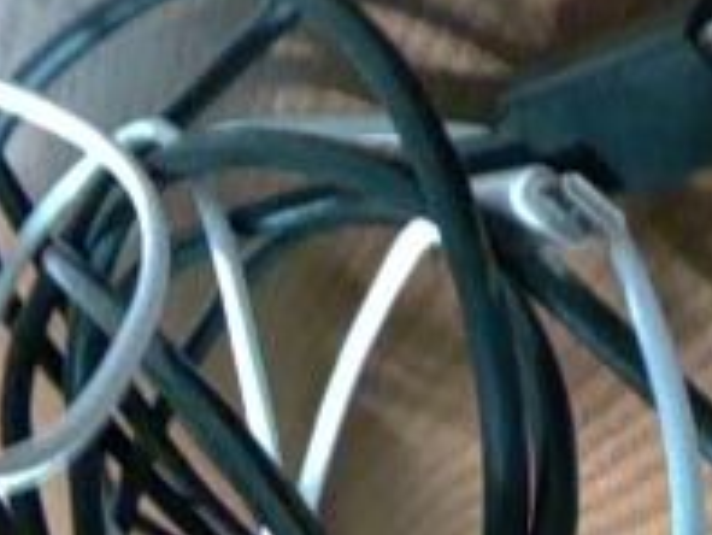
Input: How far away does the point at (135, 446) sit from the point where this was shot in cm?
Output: approx. 20.3 centimetres
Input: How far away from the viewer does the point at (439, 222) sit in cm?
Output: approx. 11.6 centimetres
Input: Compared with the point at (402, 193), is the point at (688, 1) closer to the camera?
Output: yes
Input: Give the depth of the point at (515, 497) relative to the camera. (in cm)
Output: approx. 11.9 centimetres
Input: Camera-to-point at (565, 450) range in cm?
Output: approx. 12.3 centimetres
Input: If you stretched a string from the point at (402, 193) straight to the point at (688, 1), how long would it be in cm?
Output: approx. 3.8 centimetres
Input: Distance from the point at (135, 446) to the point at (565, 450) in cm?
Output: approx. 9.9 centimetres
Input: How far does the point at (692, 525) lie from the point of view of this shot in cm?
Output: approx. 10.7 centimetres
